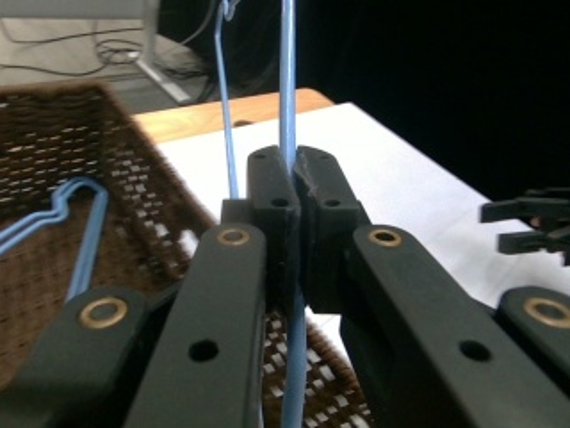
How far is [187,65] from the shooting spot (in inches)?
83.27

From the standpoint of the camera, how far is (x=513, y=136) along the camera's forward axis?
105.5 cm

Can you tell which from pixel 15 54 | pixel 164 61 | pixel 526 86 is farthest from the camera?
pixel 164 61

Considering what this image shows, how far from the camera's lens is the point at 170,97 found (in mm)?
1839

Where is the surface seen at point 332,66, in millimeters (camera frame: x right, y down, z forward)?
(169, -533, 1413)

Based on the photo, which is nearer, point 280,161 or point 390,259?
point 390,259

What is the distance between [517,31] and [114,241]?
3.598ft

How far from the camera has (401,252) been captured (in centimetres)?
7.7

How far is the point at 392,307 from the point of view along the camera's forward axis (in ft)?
0.21

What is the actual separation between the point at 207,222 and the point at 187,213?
2.3 centimetres

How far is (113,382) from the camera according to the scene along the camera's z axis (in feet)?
0.16

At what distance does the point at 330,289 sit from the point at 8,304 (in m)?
0.29

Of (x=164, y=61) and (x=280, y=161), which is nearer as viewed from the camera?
(x=280, y=161)

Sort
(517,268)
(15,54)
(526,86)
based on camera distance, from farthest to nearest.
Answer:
(15,54) > (526,86) > (517,268)

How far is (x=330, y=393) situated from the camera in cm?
21.6

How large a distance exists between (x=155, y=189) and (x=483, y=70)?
3.497 ft

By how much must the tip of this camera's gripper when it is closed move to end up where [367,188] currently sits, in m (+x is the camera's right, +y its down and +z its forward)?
(0.120, -0.032, 0.456)

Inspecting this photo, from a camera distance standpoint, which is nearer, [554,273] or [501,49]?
[554,273]

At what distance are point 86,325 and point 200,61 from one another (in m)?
2.24

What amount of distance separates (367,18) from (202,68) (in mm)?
1113

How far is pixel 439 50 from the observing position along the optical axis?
1.14 metres

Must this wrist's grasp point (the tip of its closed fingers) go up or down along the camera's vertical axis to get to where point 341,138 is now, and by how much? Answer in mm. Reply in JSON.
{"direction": "up", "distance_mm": 121}

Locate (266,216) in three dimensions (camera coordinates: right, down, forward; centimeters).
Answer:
(-0.4, 0.1, 8.8)

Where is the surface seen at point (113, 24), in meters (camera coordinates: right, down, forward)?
(-1.034, -1.142, 2.253)

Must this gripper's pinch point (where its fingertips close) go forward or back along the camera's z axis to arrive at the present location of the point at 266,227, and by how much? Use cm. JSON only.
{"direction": "back", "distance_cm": 1.9}

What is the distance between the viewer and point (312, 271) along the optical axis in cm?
9.1

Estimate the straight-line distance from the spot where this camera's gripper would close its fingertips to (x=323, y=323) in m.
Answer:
0.28
